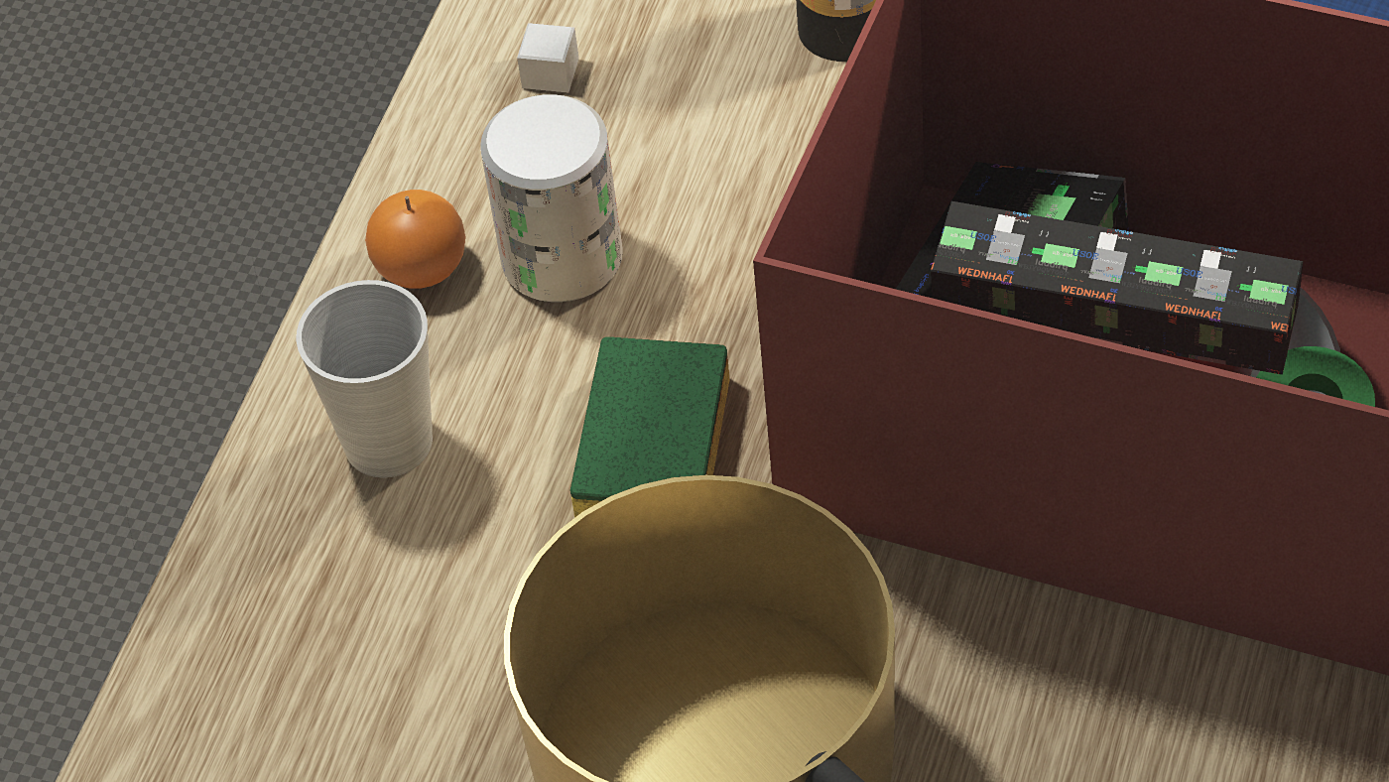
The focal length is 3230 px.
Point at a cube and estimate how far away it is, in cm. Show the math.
Position in the image: (548, 58)
Edge pixels: (518, 55), (577, 60)
Size in the image = sqrt((577 - 518)^2 + (60 - 55)^2) = 59 px
Real size: about 3.8 cm
Distance = focal length * real size / size in the image = 3230 * 3.8 / 59 = 208.0 cm
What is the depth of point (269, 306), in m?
3.02
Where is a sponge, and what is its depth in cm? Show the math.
Position in the image: (649, 416)
Edge pixels: (584, 420), (717, 443)
Size in the image = sqrt((717 - 584)^2 + (443 - 420)^2) = 135 px
Real size: about 7.8 cm
Distance = focal length * real size / size in the image = 3230 * 7.8 / 135 = 186.6 cm
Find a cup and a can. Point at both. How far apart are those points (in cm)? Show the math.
Cup: at (366, 347), depth: about 185.3 cm
Can: at (553, 197), depth: about 185.6 cm
Offset in the image plane: about 13.7 cm
Depth offset = 185.6 - 185.3 = 0.3 cm
Straight-line distance = sqrt(offset in the image plane^2 + depth offset^2) = sqrt(13.7^2 + 0.3^2) = 13.7 cm
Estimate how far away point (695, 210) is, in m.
1.97
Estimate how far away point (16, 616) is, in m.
2.83
